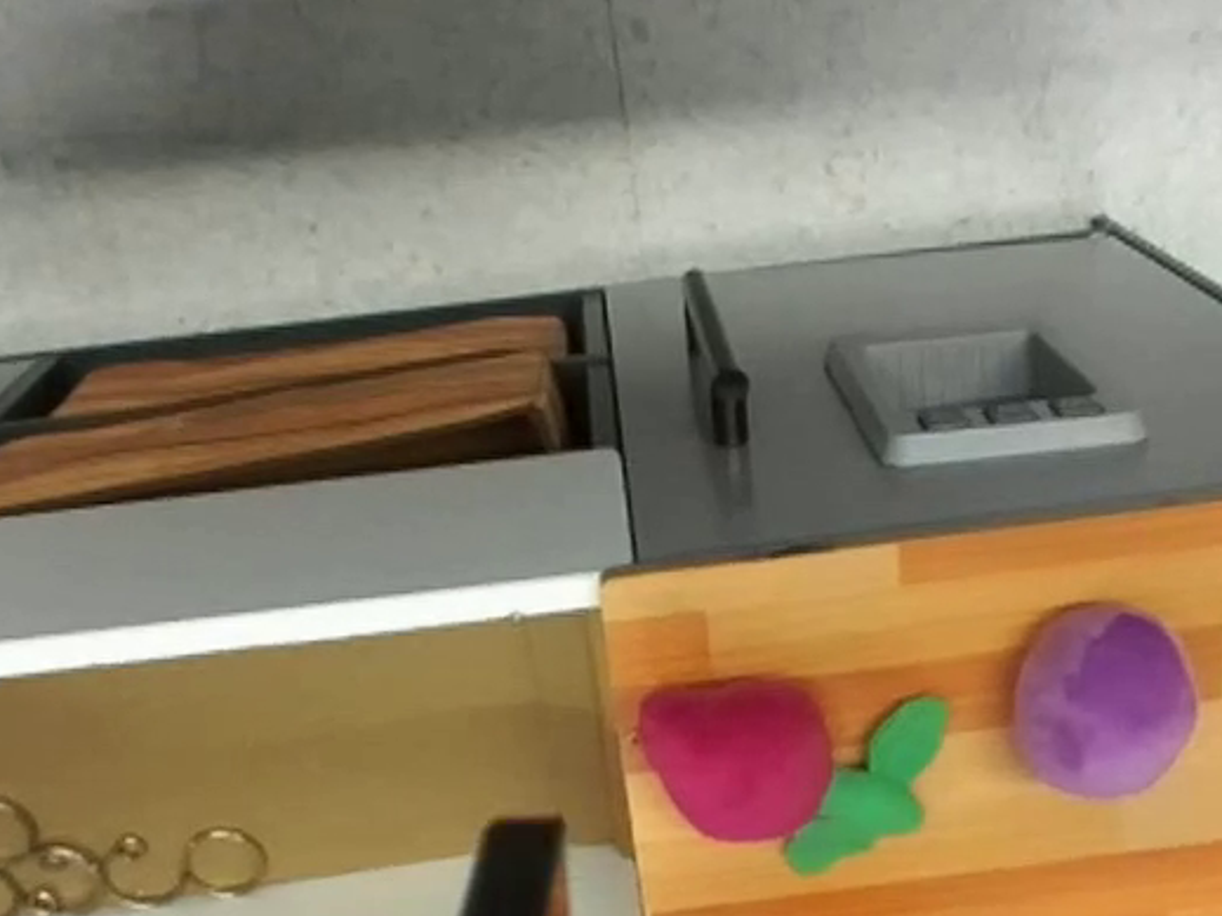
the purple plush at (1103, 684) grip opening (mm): 63
